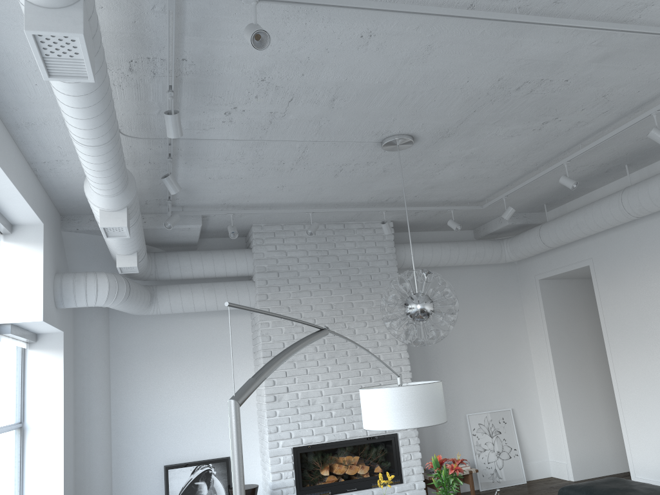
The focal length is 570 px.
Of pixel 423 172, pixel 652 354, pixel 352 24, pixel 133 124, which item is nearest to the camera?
pixel 352 24

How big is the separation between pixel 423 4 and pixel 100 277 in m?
3.66

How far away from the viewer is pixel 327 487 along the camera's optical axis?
5856mm

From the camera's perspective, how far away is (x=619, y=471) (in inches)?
276

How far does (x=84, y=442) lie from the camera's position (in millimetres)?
5640

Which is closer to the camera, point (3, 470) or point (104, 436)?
point (104, 436)

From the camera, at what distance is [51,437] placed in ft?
16.5

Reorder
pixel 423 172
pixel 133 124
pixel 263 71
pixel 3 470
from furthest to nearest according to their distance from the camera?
1. pixel 3 470
2. pixel 423 172
3. pixel 133 124
4. pixel 263 71

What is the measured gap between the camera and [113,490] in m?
5.86

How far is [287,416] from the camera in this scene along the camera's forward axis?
592 cm

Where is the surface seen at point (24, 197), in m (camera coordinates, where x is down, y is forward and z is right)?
(-0.34, 3.94, -2.11)

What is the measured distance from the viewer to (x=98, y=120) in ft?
8.26

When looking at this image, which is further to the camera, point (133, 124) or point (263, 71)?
point (133, 124)

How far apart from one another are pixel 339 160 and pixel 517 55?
1744 millimetres

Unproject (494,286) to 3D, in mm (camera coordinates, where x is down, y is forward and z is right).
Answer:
(518, 7588, 2186)

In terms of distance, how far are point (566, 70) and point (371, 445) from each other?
4.23 metres

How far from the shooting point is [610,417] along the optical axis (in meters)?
7.15

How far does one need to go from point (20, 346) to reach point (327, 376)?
2.94 metres

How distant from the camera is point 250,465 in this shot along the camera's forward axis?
6265 mm

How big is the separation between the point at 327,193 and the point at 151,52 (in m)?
2.77

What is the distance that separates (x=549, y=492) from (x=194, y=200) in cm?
502

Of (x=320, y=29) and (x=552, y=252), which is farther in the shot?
(x=552, y=252)

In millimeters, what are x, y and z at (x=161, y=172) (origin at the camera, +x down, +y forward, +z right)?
(-592, 4505, -1328)
